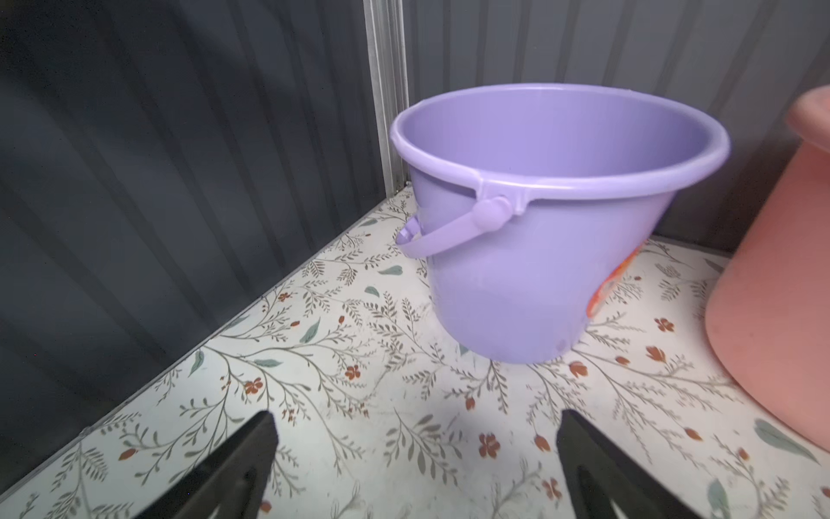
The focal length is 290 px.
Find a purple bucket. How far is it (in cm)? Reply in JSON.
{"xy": [517, 279], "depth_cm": 18.5}
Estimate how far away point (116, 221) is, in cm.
26.3
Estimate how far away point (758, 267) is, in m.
0.209
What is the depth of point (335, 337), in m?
0.299
